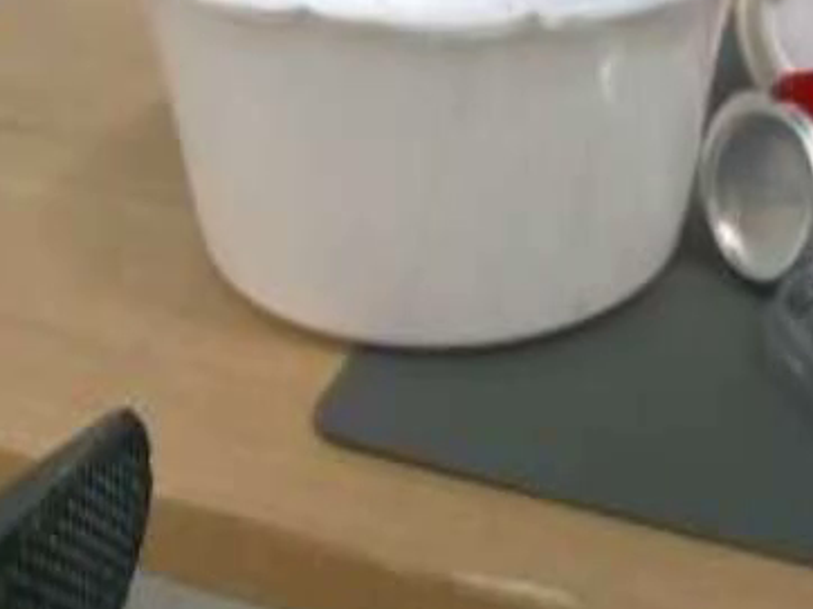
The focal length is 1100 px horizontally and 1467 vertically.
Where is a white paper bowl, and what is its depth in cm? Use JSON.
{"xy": [439, 50], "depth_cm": 30.3}
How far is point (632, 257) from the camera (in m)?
0.371
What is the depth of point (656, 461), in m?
0.318
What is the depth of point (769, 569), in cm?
28.5
